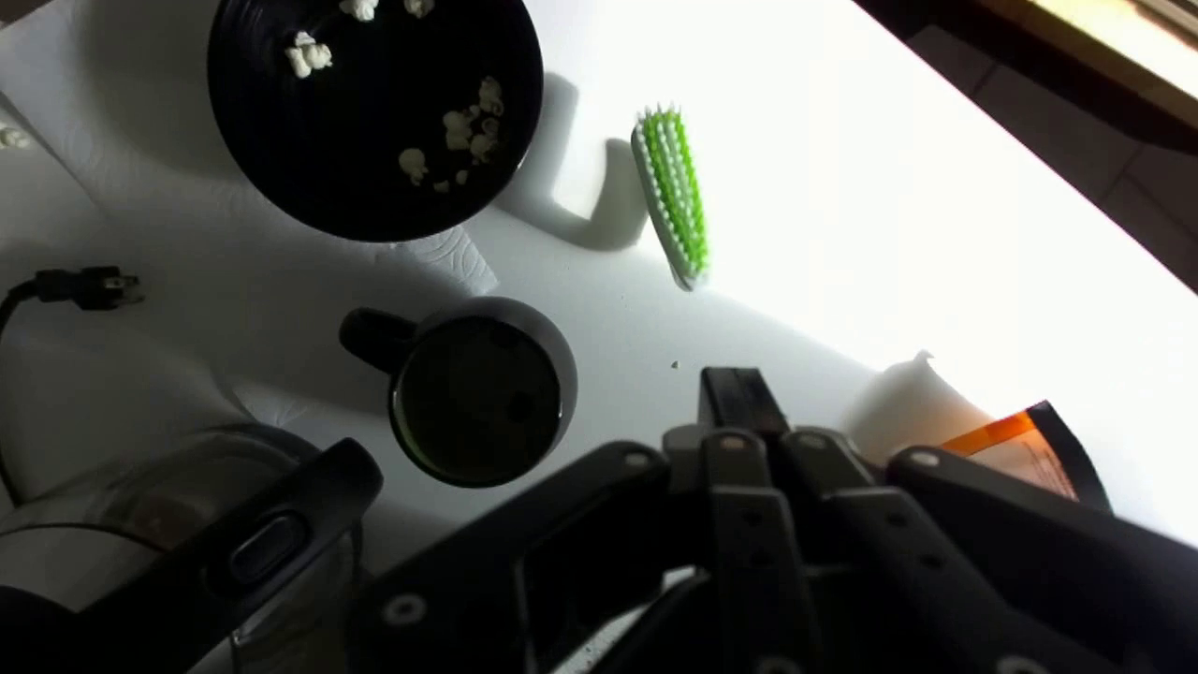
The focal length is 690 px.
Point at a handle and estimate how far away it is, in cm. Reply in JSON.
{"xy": [152, 628], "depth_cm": 21.9}
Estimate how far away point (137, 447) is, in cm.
44.1
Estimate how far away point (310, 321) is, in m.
0.44
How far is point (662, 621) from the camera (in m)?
0.09
